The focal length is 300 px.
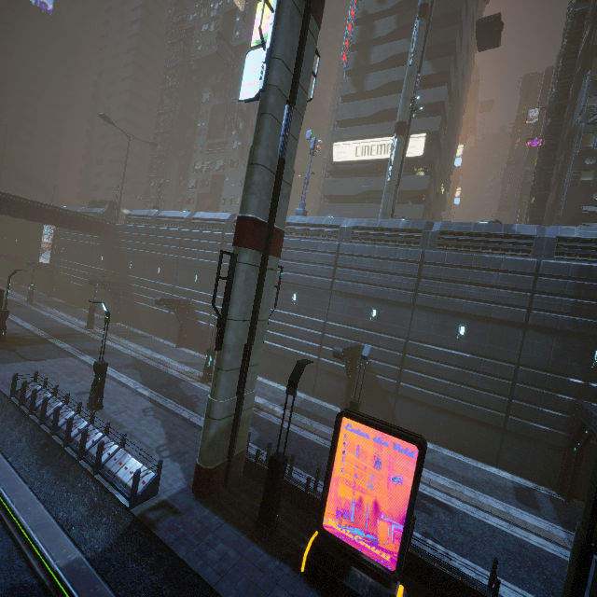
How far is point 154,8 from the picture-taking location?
6556cm

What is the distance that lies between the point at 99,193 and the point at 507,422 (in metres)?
82.8

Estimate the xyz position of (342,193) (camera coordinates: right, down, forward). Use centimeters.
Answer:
(521, -1234, 3509)

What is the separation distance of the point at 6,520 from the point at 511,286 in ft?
78.7

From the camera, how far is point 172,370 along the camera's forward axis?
2317 centimetres

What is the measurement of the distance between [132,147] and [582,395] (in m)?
82.5

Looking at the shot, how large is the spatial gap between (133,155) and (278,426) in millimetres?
74718

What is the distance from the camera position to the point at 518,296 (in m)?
16.8

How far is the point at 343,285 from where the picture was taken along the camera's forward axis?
72.1ft

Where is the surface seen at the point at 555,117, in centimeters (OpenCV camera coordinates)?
(2307, -1629, 2680)

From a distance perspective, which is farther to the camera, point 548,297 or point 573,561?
point 548,297

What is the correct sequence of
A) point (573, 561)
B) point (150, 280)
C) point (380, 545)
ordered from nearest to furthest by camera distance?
point (573, 561) → point (380, 545) → point (150, 280)

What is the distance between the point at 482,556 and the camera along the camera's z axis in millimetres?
10422

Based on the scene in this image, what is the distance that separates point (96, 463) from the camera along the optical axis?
35.7 feet

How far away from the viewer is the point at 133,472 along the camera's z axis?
35.1 ft

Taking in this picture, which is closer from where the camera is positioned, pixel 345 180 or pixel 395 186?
pixel 395 186

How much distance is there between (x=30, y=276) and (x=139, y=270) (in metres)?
30.9

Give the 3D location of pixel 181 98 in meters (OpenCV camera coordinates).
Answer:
(-20.75, -35.46, 52.91)

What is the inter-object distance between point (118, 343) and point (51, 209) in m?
18.2

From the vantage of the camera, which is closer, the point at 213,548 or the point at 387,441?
the point at 213,548

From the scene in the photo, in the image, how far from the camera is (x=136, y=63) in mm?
65000

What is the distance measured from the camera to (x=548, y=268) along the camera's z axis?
16156mm

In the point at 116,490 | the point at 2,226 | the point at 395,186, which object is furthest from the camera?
the point at 2,226
